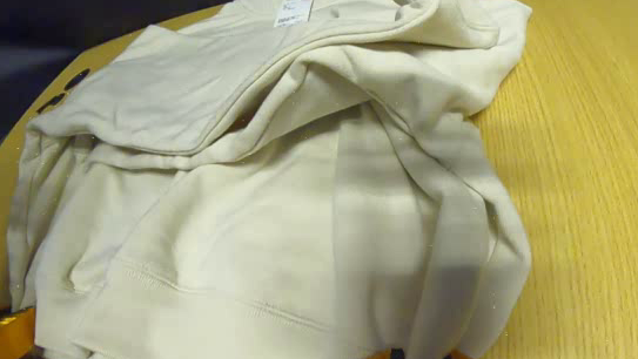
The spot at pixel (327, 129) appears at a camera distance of 231 millimetres.
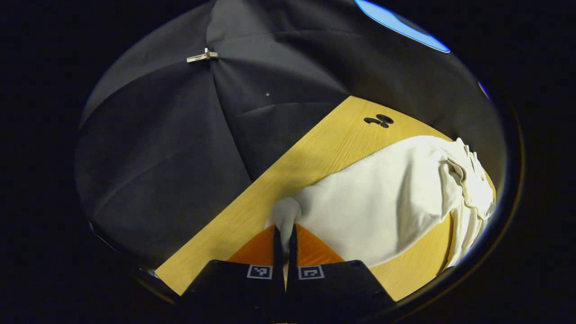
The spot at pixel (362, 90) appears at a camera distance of 398 millimetres.
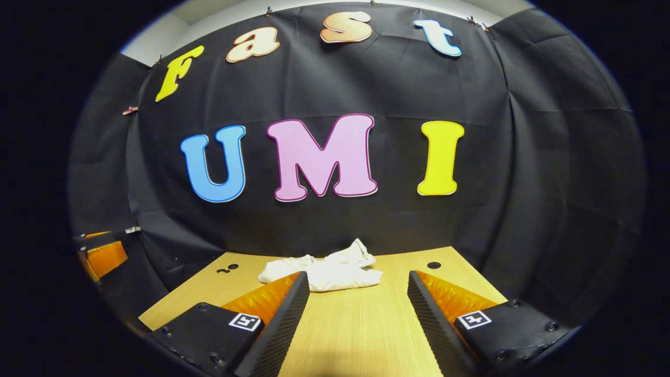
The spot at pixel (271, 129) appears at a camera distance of 662 millimetres.
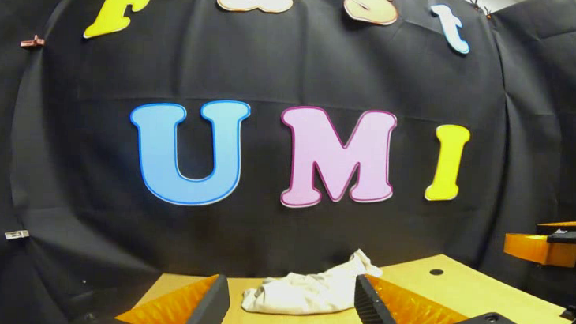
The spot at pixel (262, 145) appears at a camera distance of 687 millimetres.
